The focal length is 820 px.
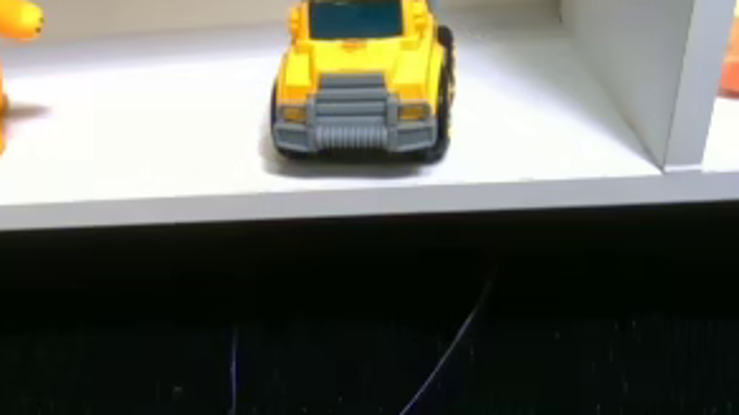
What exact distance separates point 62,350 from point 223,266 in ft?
0.328

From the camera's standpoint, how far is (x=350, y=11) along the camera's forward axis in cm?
30.8

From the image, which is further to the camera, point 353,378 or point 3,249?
point 3,249

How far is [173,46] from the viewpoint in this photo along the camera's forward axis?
444mm

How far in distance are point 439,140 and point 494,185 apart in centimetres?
2.8

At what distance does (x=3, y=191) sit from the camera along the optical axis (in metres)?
0.307

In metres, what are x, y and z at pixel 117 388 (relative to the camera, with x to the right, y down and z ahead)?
(-0.112, 0.080, 0.349)

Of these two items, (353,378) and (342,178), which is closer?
(342,178)

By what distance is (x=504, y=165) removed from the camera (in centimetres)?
31.3

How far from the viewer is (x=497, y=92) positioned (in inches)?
14.77

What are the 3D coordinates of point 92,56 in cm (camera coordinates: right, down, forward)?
(-15.2, -8.2, 44.0)

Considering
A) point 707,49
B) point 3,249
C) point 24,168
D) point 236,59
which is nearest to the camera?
point 707,49

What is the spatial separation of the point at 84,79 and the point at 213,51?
6.9 centimetres

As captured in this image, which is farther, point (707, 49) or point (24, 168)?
point (24, 168)

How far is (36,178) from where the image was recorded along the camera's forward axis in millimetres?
315

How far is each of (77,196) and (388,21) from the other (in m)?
0.132

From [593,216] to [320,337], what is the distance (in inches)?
7.01

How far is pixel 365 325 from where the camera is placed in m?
0.389

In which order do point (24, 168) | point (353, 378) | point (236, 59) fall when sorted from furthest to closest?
point (236, 59), point (353, 378), point (24, 168)

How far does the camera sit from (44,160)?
32.9cm

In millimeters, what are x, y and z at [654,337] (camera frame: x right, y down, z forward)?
(123, 58, 379)

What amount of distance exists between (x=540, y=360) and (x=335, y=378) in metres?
0.089

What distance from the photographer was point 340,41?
12.06 inches
